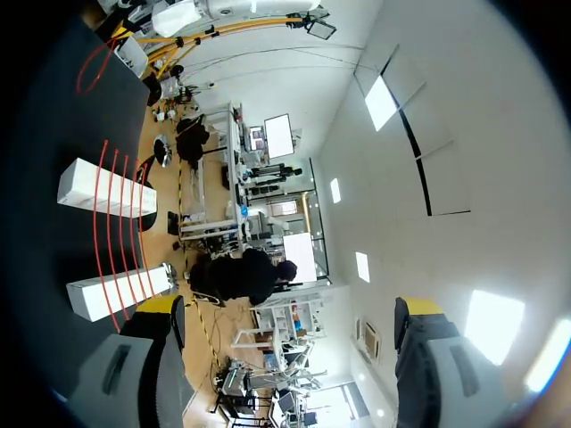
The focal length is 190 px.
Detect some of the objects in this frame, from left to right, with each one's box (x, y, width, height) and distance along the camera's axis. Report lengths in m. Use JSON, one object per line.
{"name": "white desk", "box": [180, 103, 63, 148], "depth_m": 1.909}
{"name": "white desk", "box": [231, 326, 56, 46], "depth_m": 2.520}
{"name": "white shelf", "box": [251, 293, 75, 49], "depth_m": 4.285}
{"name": "white monitor screen", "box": [264, 114, 30, 45], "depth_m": 2.378}
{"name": "white monitor screen", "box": [283, 233, 34, 50], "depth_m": 2.261}

